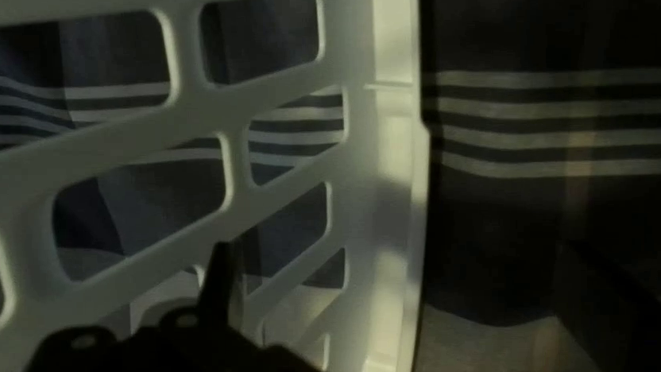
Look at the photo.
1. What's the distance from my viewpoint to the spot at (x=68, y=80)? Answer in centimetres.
26.2 cm
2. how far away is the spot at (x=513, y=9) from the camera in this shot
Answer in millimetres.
213 mm
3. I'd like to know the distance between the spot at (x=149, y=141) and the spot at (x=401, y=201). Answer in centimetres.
13.6 cm
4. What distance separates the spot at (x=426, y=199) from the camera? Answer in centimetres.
24.6 cm
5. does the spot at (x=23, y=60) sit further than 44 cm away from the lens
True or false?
false
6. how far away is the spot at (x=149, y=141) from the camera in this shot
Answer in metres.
0.137 m
